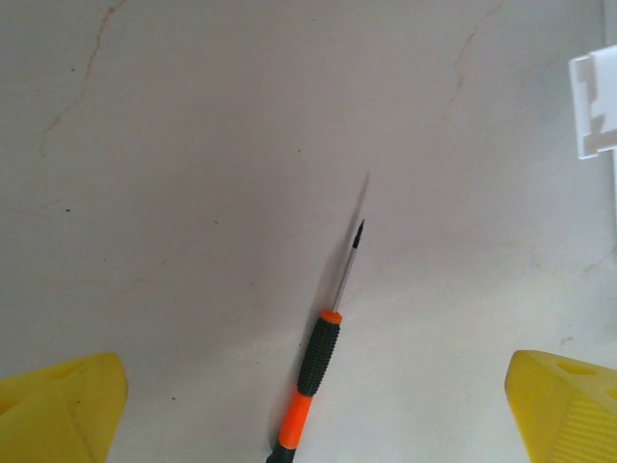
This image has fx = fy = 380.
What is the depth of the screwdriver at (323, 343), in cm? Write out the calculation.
Actual size ~ 1.3 cm
Opposite edges: (309, 339), (333, 347)
Size in pixels = sqrt((333 - 309)**2 + (347 - 339)**2) = 25 px
Depth = focal length * actual size / size in pixels = 380 * 1.3 / 25 = 19.8 cm
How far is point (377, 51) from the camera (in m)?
0.17
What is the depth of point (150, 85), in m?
0.15
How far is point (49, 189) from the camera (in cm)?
15.6
